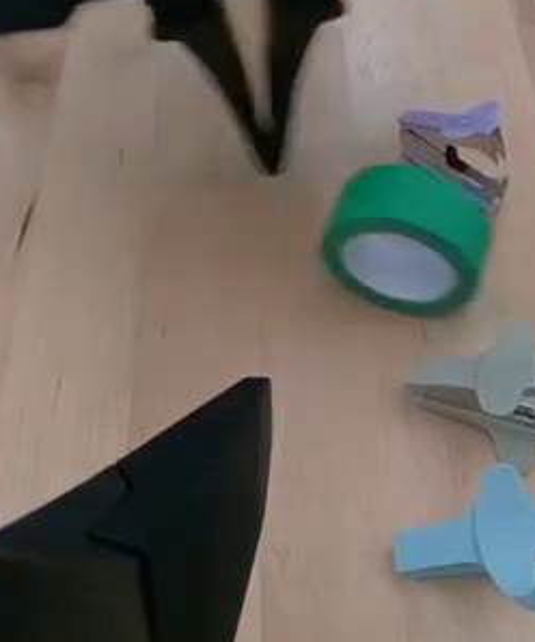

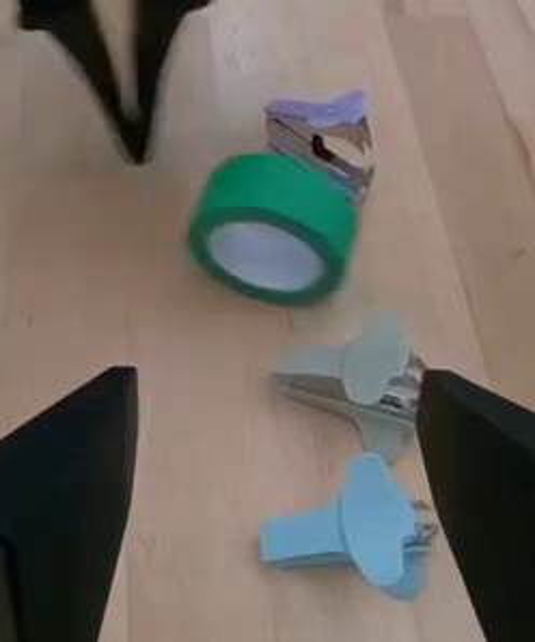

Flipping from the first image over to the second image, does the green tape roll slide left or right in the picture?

left

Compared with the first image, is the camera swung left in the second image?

no

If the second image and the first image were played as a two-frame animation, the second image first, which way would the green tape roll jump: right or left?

right

